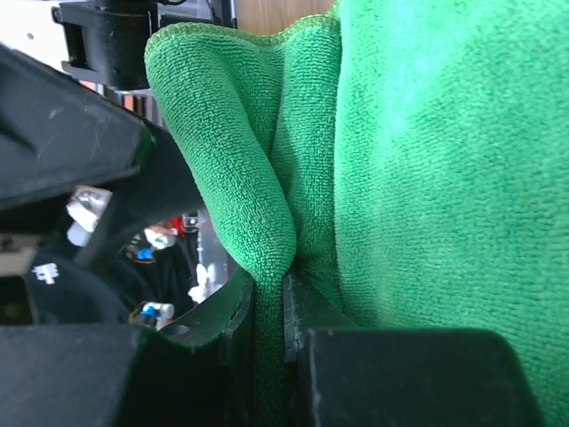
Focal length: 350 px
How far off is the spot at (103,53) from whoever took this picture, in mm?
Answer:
Roughly 335 mm.
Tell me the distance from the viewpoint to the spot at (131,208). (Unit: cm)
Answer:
20.2 cm or so.
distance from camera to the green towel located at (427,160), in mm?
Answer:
91 mm or so.
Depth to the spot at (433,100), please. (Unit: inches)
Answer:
That's 3.4 in.
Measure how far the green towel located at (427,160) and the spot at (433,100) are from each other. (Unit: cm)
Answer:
They're about 1.5 cm apart.
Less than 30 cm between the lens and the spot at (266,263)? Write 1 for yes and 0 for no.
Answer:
1
